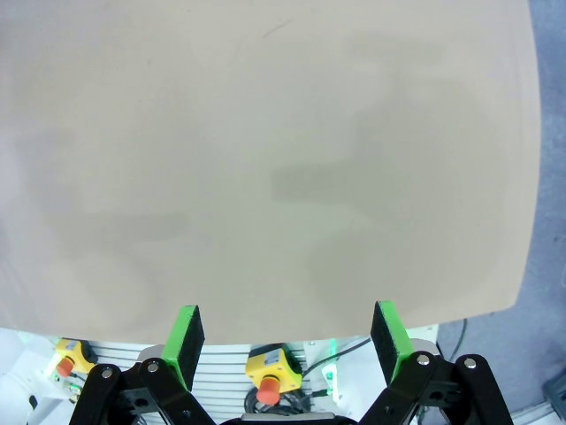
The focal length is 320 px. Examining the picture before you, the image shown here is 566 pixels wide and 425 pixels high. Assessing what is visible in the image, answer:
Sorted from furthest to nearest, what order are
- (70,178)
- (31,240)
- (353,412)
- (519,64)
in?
1. (353,412)
2. (31,240)
3. (70,178)
4. (519,64)

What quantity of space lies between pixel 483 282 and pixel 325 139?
246mm

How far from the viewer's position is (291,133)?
0.902 ft

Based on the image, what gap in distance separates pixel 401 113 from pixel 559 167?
1.389 metres

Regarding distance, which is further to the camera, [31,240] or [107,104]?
[31,240]

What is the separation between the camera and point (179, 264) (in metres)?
0.340

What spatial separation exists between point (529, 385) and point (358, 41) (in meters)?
2.631

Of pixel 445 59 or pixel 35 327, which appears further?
pixel 35 327

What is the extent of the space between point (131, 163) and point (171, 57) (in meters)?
0.113

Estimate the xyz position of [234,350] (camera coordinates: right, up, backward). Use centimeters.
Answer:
(-9.1, -24.7, -56.9)

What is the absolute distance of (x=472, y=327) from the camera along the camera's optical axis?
4.662ft

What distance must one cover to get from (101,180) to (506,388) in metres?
2.507

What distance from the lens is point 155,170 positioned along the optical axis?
0.299 metres

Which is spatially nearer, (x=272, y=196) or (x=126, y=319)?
(x=272, y=196)

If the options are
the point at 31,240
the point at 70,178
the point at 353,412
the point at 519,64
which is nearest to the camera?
the point at 519,64

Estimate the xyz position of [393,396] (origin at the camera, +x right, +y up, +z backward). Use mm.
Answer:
(29, -47, -74)

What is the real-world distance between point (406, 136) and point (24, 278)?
55.9cm

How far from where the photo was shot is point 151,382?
80mm

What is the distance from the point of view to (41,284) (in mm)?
383

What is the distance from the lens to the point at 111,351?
0.622 m

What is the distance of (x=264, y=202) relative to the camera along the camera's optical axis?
0.303m

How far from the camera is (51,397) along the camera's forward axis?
0.573 meters

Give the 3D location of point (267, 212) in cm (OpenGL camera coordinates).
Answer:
(-1.5, 0.7, -30.6)
